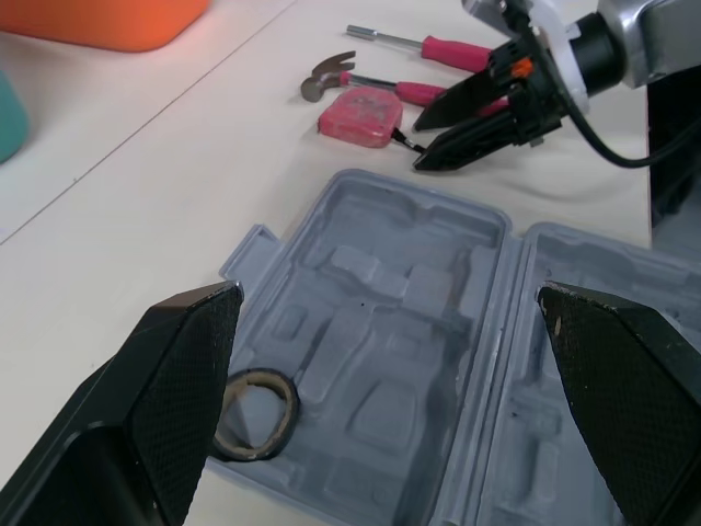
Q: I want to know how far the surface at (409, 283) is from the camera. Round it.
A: 0.25 m
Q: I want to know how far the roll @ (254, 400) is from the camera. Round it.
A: 0.21 m
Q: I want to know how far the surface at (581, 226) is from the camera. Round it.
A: 0.29 m
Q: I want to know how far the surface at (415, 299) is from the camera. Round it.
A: 0.25 m
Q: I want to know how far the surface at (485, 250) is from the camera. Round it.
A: 0.26 m
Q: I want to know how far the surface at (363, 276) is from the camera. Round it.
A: 0.25 m
